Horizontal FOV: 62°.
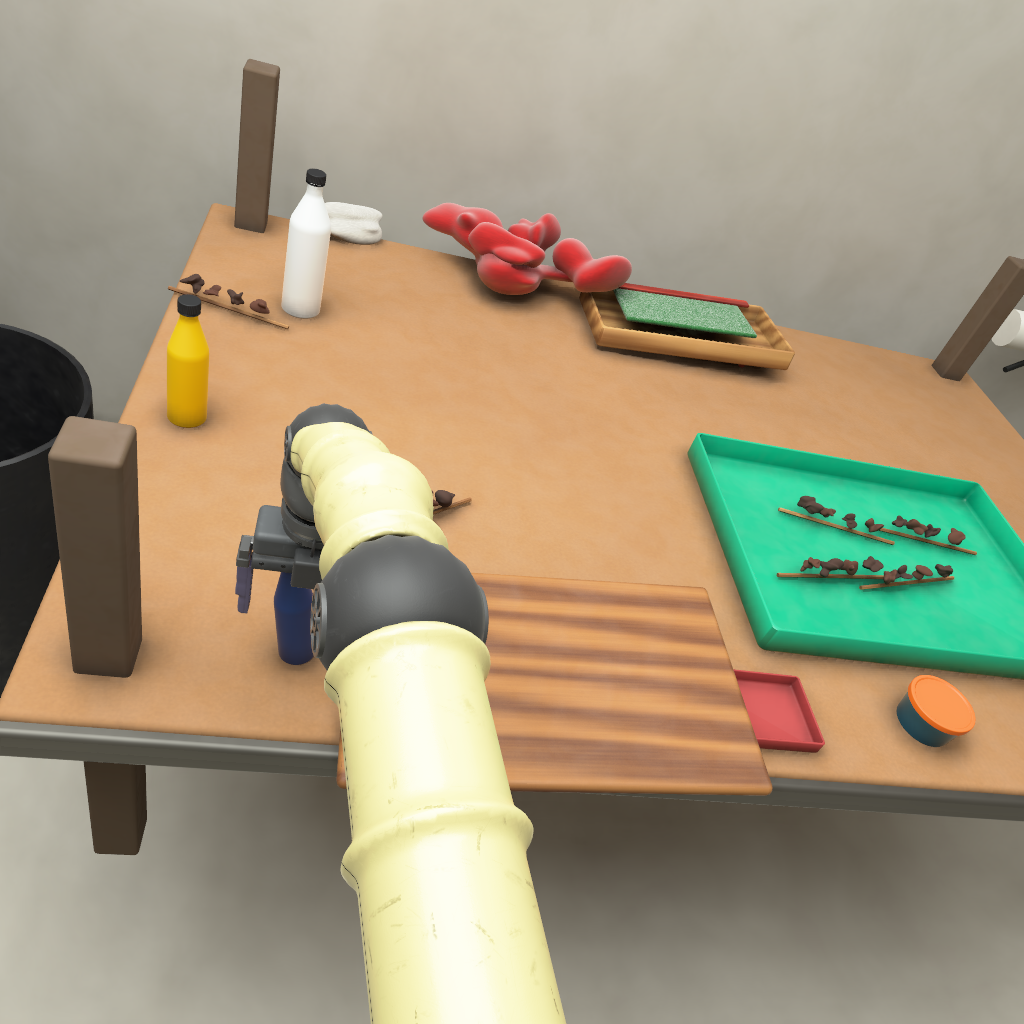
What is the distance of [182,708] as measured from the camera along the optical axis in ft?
3.009

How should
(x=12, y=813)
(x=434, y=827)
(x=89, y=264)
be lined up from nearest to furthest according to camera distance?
(x=434, y=827) → (x=12, y=813) → (x=89, y=264)

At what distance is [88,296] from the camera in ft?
6.869

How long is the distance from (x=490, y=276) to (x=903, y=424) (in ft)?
3.200

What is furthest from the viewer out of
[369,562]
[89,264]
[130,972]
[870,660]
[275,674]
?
[89,264]

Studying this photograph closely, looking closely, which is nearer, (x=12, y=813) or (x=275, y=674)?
(x=275, y=674)

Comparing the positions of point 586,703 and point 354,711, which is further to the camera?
point 586,703

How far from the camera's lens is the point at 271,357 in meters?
1.430

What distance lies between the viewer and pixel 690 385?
5.746 ft

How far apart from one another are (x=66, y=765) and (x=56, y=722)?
35.65 inches

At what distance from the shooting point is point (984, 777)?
1163 mm

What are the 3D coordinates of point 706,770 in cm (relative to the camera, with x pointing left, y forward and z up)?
(-22.5, 97.7, -29.9)

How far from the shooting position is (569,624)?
3.622 feet

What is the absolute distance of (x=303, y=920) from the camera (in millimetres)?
1551

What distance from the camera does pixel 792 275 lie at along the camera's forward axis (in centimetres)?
221.4

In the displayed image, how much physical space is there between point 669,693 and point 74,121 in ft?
5.712

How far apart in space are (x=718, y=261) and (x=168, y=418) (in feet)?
4.860

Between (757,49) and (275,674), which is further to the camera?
(757,49)

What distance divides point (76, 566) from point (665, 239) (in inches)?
67.07

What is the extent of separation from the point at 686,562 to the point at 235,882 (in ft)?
3.362

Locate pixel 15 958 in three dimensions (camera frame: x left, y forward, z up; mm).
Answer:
(818, 1389, -735)

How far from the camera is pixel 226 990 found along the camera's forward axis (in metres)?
1.436

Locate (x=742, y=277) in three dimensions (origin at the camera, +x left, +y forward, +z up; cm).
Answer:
(-60.3, 220.6, 61.4)
